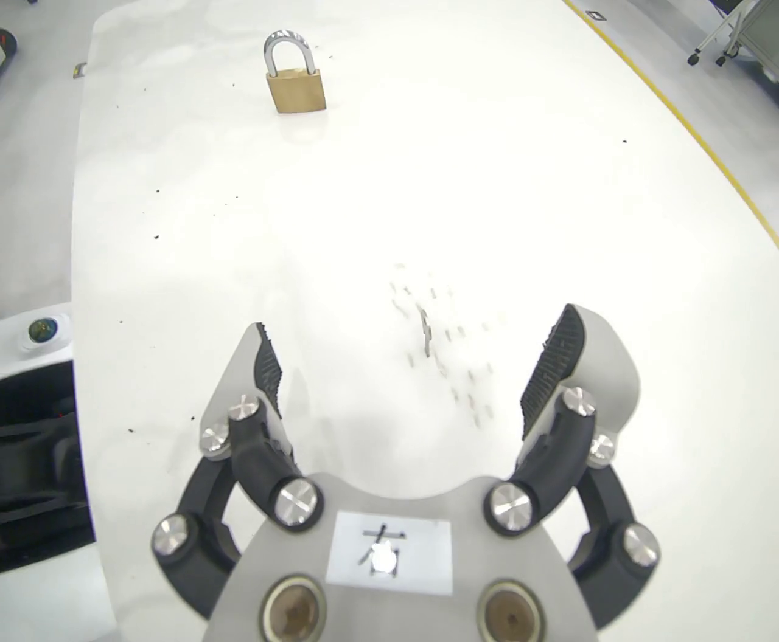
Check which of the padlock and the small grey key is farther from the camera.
the padlock
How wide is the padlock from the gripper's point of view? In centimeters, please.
4.2 cm
